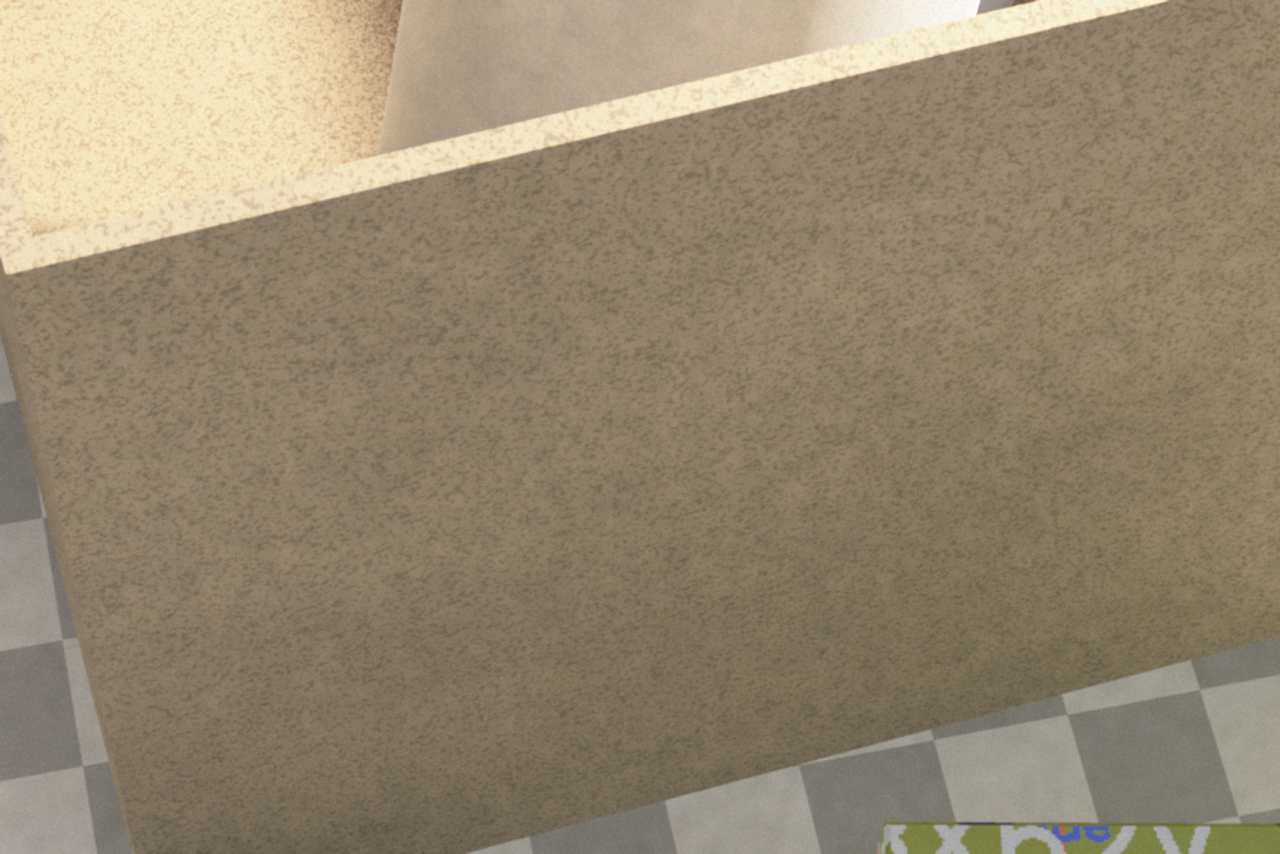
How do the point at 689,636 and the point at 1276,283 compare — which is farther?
the point at 689,636

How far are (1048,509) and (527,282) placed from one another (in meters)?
0.138

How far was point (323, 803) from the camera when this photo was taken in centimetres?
59.3

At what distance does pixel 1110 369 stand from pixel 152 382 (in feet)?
0.487

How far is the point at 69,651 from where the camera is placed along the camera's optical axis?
0.645 meters

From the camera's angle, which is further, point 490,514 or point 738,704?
point 738,704

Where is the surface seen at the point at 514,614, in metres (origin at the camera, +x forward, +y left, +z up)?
(0.551, 0.018, -0.027)

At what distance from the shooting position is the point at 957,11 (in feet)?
1.881

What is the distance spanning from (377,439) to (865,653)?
0.458 ft

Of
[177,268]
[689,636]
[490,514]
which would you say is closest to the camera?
[177,268]

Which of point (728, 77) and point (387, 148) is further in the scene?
point (387, 148)

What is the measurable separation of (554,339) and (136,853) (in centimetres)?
15.0

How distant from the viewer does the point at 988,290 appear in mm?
504

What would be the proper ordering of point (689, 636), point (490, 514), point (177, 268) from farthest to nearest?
1. point (689, 636)
2. point (490, 514)
3. point (177, 268)

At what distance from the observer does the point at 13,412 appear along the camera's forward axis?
26.20 inches

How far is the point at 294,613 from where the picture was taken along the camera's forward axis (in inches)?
20.80

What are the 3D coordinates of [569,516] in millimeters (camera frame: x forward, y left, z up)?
(527, 10, -12)

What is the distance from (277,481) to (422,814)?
131 millimetres

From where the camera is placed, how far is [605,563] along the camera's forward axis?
0.545m

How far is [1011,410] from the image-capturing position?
540mm

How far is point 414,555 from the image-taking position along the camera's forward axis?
523 mm

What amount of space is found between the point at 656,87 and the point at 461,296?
104 millimetres

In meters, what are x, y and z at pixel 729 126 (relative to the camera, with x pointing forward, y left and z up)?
(0.446, -0.011, 0.035)
